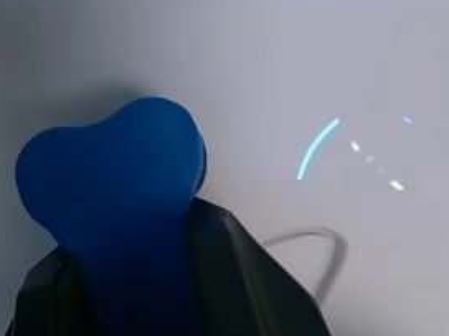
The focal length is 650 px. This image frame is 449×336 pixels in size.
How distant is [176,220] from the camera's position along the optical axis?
12.0cm

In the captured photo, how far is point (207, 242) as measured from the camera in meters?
0.109

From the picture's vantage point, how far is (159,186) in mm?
121

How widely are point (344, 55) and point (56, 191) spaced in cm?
7.0

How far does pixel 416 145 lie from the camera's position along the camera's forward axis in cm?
15.0

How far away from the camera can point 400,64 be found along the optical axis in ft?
0.484

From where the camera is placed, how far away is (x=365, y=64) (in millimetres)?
148

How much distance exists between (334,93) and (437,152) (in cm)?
2.5

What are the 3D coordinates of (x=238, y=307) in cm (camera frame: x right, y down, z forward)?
(0.2, 2.0, 9.4)

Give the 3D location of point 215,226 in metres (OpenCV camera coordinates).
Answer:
(-0.002, 0.010, 0.113)

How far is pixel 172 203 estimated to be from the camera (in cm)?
12.0

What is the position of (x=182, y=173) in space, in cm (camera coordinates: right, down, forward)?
(-0.8, 0.1, 12.1)

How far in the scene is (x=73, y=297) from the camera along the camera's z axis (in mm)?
110

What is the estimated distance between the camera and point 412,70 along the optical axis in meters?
0.147
